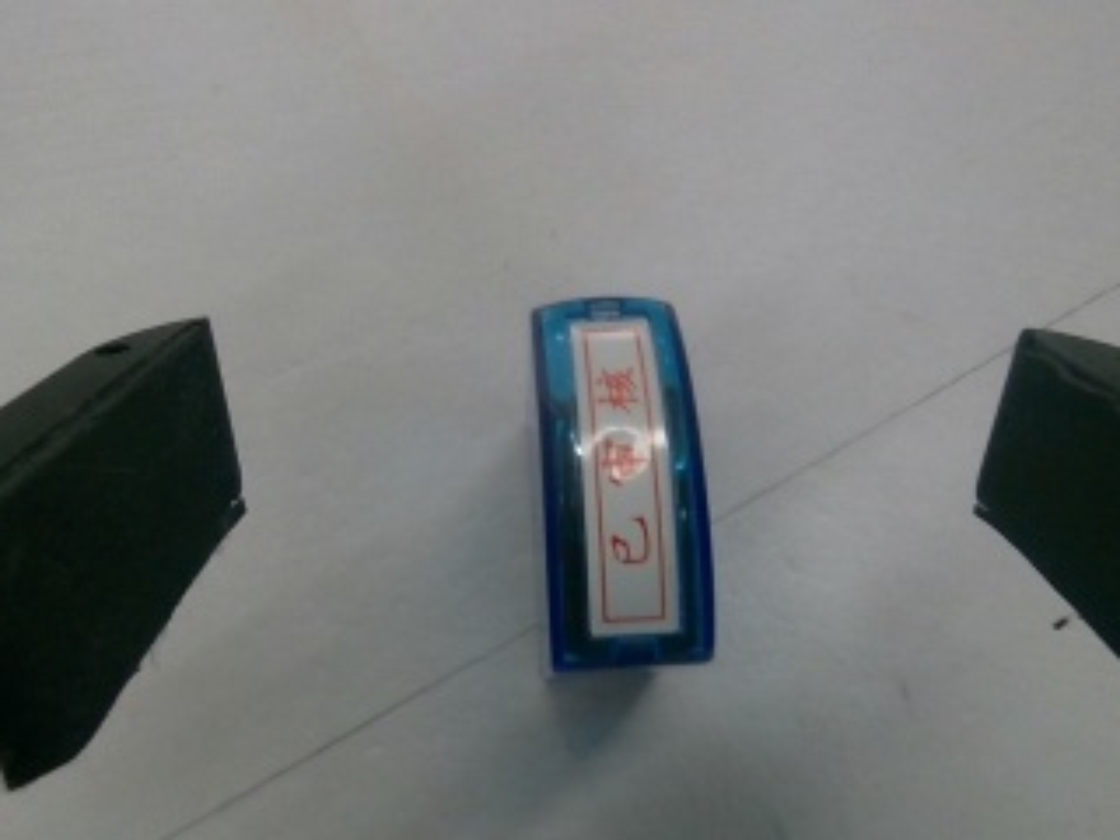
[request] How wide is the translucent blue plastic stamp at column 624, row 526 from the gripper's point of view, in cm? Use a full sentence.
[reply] The real width of the translucent blue plastic stamp at column 624, row 526 is roughly 1.8 cm.
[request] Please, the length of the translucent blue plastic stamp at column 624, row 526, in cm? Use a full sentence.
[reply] The longest visible dimension of the translucent blue plastic stamp at column 624, row 526 is 4.5 cm.
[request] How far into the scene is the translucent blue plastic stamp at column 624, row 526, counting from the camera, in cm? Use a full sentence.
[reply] The translucent blue plastic stamp at column 624, row 526 lies at roughly 8.5 cm from the camera.
